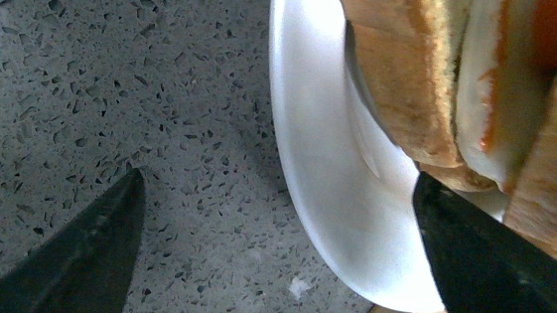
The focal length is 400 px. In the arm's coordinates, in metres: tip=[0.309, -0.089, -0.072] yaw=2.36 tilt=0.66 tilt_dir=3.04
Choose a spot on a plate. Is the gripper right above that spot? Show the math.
Plate: at (350, 180)
Where the gripper would land: (278, 186)
Error right in the image ≈ 0.020 m
Error up in the image ≈ 0.000 m
Image right, in the arm's axes = (cos(yaw), sin(yaw)) = (cos(2.36), sin(2.36)) = (-0.710, 0.704)
Image up, in the arm's axes = (-sin(yaw), cos(yaw)) = (-0.704, -0.710)
Move = error right × image right + error up × image up = 0.020 × (-0.710, 0.704) + 0.000 × (-0.704, -0.710) = (-0.014, 0.014) m
New position = tip + move = (0.309, -0.089) + (-0.014, 0.014) = (0.295, -0.075) m
Length of the move = √((-0.014)² + 0.014²) = 0.01980 m
Lined up (within 0.02 m)? 0.01980 < 0.02, so yes
